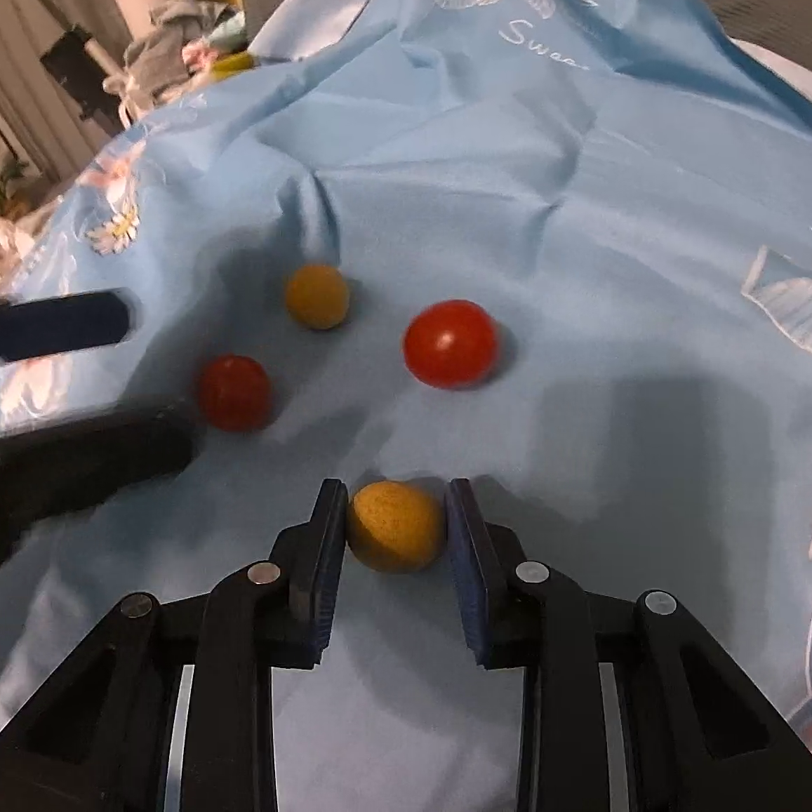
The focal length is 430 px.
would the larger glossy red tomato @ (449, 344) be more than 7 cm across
No.
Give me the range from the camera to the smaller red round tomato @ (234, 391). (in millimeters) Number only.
144
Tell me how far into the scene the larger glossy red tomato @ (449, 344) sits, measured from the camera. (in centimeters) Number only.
13.1
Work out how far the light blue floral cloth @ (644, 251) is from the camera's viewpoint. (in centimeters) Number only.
13.7
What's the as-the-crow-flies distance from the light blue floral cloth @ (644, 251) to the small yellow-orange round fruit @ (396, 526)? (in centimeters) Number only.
12.9
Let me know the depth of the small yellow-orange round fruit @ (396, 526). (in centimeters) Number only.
10.5
